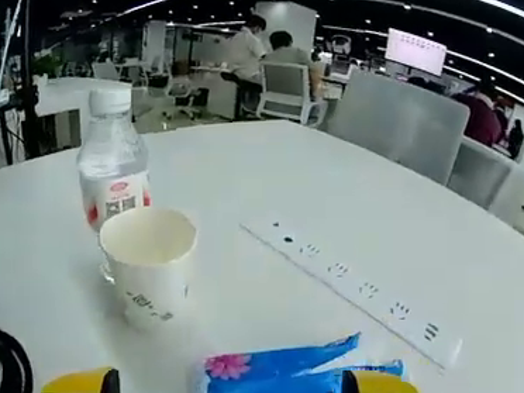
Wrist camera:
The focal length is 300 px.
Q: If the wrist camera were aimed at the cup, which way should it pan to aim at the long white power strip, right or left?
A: right
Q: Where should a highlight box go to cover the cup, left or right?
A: left
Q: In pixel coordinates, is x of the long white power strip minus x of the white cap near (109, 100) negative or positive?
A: positive
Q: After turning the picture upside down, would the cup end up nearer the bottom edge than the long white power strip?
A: yes
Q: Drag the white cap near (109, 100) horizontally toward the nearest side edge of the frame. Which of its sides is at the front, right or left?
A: left
